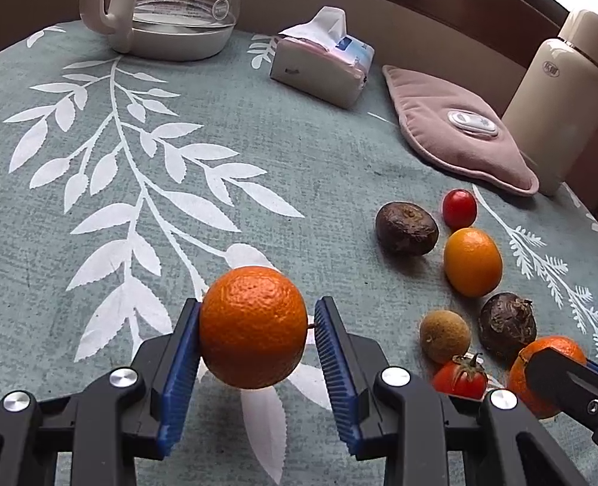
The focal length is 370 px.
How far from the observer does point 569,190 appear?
1.460 ft

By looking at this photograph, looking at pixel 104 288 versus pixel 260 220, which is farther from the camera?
pixel 260 220

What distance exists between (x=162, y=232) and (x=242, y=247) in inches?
1.62

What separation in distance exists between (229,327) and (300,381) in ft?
0.20

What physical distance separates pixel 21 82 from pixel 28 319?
0.21m

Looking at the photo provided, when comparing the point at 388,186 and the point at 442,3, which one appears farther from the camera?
the point at 442,3

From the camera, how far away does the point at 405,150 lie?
32.1 centimetres

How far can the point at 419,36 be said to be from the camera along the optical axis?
51.3 cm

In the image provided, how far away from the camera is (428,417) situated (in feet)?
0.23

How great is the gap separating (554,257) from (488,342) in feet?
0.57

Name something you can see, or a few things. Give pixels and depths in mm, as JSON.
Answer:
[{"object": "tissue pack", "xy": [320, 64], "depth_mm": 330}, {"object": "cream flask", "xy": [562, 100], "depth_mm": 333}, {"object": "tomato", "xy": [460, 375], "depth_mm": 144}]

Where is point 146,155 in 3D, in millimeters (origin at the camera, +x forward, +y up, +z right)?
(208, 53, -93)

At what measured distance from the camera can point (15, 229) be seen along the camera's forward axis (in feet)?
0.46

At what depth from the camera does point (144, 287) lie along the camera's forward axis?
0.15 metres

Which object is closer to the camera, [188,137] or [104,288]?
[104,288]

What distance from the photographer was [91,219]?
163 mm

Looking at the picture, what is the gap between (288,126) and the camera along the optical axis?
0.28 meters

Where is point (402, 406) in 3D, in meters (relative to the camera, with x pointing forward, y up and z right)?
(0.074, -0.036, 0.024)
